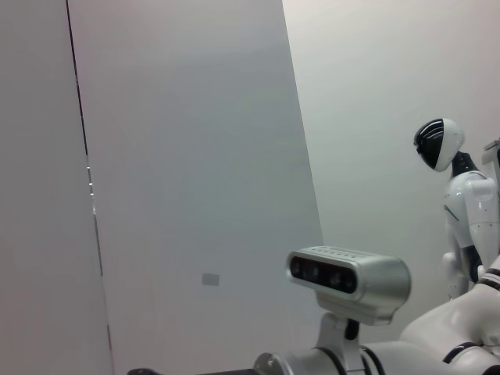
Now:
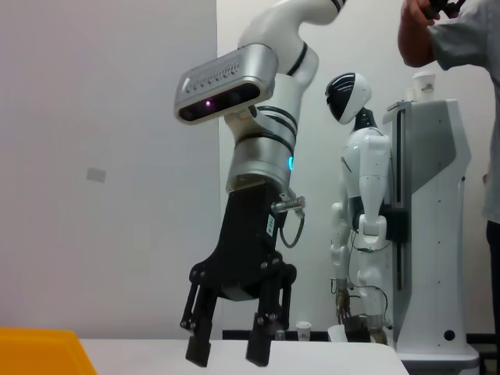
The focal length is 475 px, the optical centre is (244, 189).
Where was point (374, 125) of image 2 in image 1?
[474, 168]
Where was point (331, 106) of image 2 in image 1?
[423, 156]
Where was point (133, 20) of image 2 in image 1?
[226, 133]
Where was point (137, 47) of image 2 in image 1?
[233, 156]
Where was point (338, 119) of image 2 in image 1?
[433, 167]
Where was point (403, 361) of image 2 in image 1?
out of view
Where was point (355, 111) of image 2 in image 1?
[451, 156]
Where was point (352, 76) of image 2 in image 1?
[440, 122]
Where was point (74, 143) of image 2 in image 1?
[188, 252]
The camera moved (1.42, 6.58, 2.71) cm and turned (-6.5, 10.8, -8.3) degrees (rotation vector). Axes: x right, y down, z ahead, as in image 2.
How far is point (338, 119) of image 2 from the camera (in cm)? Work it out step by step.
Same point in image 1: (433, 167)
Lens distortion: small
Corrected for the turn = (433, 167) rotated by (6.5, -10.8, 8.3) degrees = (342, 135)
Shift in y = 135 - 119 = 16 px
Pixels from centre = 135 - 189 = -54 px
Depth = (focal length · move down - pixels from centre · move ahead) / shift = (475 · 6.58 - (-54) · 2.71) / 16 = (3125.5 - (-146.34)) / 16 = 3271.84 / 16 = 204.5 cm
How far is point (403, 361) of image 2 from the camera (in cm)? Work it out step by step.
Same point in image 1: out of view, so can't triangulate
Depth by eye ≈ 187.1 cm
